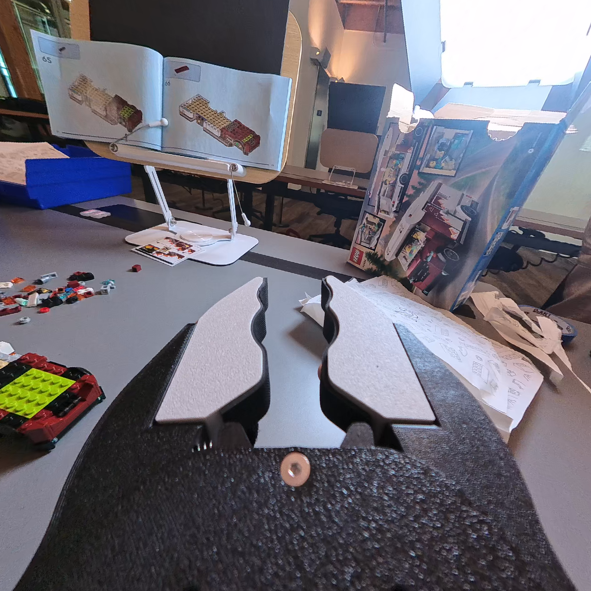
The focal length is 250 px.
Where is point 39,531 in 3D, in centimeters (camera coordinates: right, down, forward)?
(-14.5, 13.4, 14.1)

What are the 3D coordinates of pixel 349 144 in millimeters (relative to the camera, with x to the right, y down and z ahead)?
(330, -927, 1525)

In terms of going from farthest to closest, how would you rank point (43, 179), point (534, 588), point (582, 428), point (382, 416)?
point (43, 179) > point (582, 428) > point (382, 416) > point (534, 588)

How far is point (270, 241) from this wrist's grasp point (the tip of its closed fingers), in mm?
460

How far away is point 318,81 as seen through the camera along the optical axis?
4.528 m

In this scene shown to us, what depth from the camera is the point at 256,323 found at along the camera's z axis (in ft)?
0.317

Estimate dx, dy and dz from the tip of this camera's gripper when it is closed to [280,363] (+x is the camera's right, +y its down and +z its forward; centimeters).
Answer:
(-1.6, 8.3, 12.7)

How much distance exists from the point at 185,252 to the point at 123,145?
0.598ft

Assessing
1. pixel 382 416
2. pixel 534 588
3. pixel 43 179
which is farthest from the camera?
pixel 43 179

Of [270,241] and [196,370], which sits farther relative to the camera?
[270,241]

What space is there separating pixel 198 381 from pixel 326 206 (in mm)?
1937

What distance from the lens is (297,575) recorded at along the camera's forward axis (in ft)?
0.124

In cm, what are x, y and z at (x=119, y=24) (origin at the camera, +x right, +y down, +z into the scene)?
(-25.4, -39.0, 35.7)

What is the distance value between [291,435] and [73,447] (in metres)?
0.159

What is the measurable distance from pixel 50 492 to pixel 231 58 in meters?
0.518

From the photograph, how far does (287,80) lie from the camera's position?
36.5 cm

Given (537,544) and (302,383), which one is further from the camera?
(302,383)

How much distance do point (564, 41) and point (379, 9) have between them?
6145mm

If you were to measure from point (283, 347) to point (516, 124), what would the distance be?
0.495m

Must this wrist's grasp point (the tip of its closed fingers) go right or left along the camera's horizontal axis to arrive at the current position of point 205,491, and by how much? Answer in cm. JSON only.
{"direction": "left", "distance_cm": 1.7}

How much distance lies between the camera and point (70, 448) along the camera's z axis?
17.7 centimetres

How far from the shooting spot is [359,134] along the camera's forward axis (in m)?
1.466

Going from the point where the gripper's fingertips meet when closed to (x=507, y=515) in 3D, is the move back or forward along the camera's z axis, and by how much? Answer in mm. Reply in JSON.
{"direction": "back", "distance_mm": 98}

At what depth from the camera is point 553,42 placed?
35.4cm

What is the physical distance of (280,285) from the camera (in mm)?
415

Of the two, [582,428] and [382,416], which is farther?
[582,428]

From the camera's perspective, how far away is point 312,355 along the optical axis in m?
0.287
